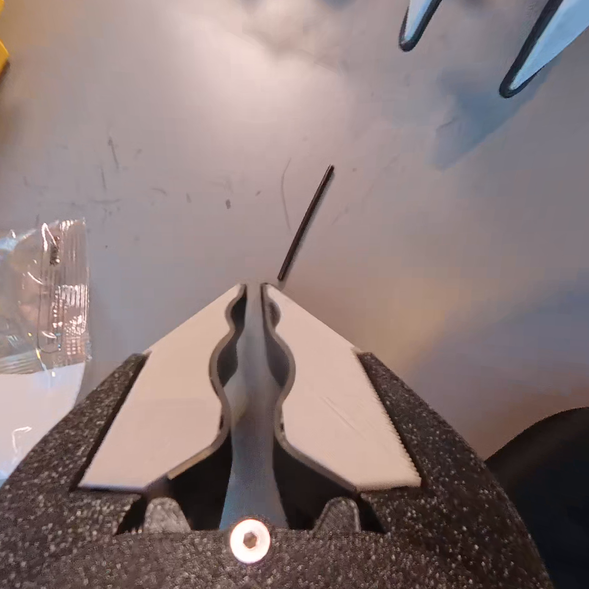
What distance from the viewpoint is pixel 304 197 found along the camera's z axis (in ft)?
0.58

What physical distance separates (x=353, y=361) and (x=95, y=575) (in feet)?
0.24

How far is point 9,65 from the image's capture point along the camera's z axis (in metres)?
0.20

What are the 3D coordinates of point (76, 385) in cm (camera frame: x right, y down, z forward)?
(-9.4, 4.0, 13.4)

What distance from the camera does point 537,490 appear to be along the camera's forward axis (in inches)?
4.89

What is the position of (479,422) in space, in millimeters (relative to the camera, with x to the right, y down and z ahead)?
(76, 55, 147)

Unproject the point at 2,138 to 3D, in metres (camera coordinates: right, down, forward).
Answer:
(-0.170, -0.088, 0.189)

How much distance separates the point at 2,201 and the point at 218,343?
0.17 m

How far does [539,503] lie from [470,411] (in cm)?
3.7

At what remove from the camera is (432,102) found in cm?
19.4

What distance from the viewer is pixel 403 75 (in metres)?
0.20

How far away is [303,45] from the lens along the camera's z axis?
206 millimetres

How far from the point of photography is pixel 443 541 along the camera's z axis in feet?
0.18

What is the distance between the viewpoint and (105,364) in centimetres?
15.1

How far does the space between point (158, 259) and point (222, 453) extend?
0.415 ft

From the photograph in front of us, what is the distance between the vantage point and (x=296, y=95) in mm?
196
